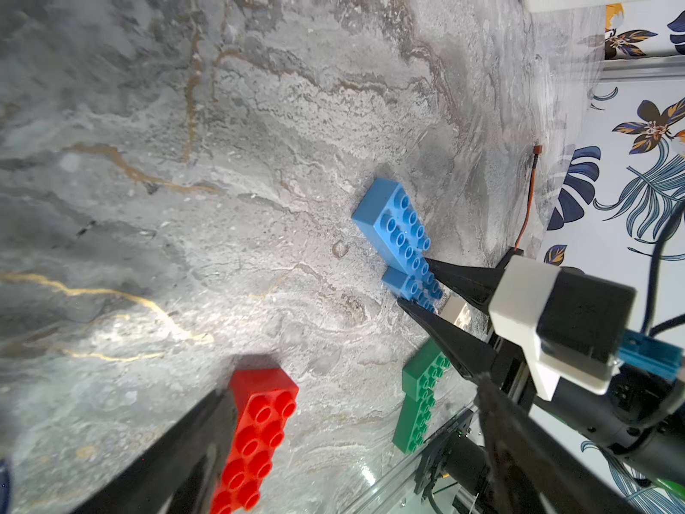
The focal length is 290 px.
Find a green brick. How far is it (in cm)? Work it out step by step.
Pixel: (416, 411)
Opposite edges: (404, 453), (419, 401)
Size in pixels = sqrt((419 - 404)**2 + (453 - 401)**2) = 54 px
Real size ~ 6.1 cm
Distance = focal length * real size / size in pixels = 290 * 6.1 / 54 = 32.8 cm
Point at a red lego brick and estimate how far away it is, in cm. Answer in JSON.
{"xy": [265, 391], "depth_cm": 14.2}
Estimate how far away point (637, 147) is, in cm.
61.8
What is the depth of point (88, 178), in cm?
8.9
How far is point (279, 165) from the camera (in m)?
0.134
